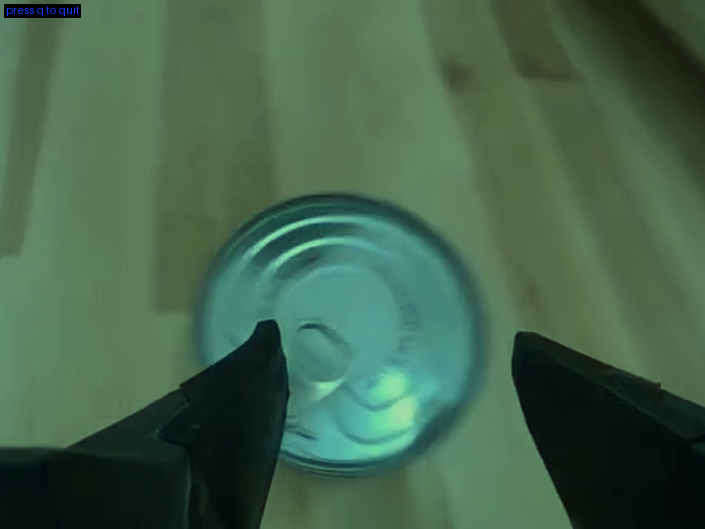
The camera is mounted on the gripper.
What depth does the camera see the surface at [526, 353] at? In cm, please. 9.9
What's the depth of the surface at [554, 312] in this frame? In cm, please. 18.2
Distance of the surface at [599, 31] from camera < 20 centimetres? no
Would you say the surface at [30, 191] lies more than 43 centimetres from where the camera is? no
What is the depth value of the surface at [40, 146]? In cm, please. 18.3
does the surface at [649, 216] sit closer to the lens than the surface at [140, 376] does no
